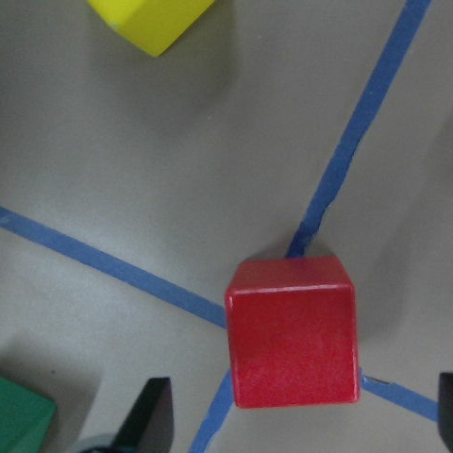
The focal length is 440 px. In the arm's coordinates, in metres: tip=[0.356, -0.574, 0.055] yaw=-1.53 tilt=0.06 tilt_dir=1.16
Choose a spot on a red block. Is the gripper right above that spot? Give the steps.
Red block: pixel (290, 307)
Spot straight below the gripper: (301, 376)
Gap right in the image ≈ -0.004 m
Gap up in the image ≈ 0.027 m
Image right, in the arm's axes = (cos(yaw), sin(yaw)) = (cos(-1.53), sin(-1.53)) = (0.041, -0.999)
Image up, in the arm's axes = (-sin(yaw), cos(yaw)) = (0.999, 0.041)
Move = gap right * image right + gap up * image up = -0.004 * (0.041, -0.999) + 0.027 * (0.999, 0.041) = (0.027, 0.005) m
Goal = tip + move = (0.356, -0.574) + (0.027, 0.005) = (0.383, -0.569) m
Length of the move = sqrt(0.027^2 + 0.005^2) = 0.027 m
Lined up (within 0.02 m)? 0.027 >= 0.02, so no
